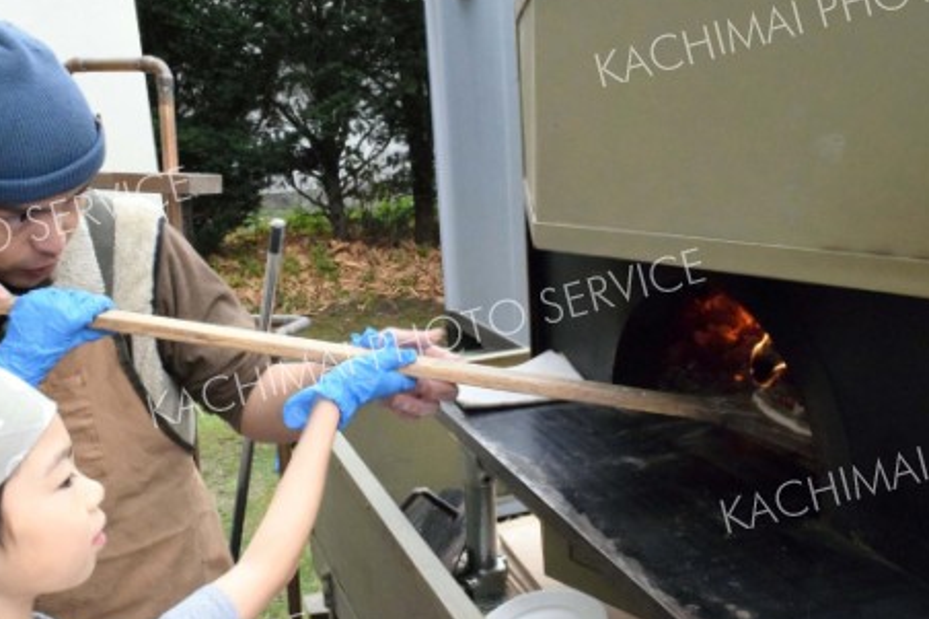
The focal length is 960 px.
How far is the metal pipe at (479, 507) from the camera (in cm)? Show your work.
Opposite edges: (471, 455), (475, 574)
True size: about 28.4 cm
Size in pixels = sqrt((475 - 471)^2 + (574 - 455)^2) = 119 px
Depth = focal length * true size / size in pixels = 960 * 28.4 / 119 = 229.1 cm
